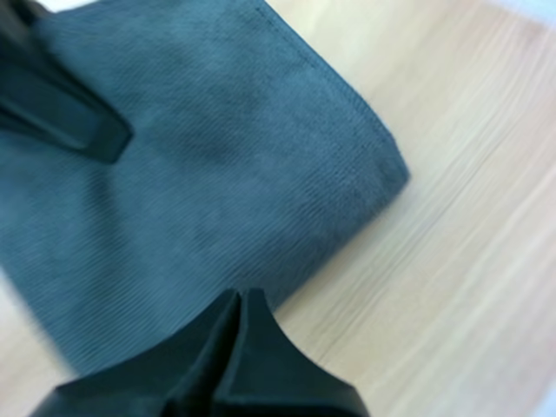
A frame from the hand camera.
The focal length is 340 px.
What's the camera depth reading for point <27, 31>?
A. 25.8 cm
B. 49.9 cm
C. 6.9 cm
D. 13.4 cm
D
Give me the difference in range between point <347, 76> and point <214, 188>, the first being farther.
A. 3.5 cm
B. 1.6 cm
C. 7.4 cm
A
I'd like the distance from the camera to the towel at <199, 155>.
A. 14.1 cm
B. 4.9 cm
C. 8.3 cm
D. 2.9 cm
A
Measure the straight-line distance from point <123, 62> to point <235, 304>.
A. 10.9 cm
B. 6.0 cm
A
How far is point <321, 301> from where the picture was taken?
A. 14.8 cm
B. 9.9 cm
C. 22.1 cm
A
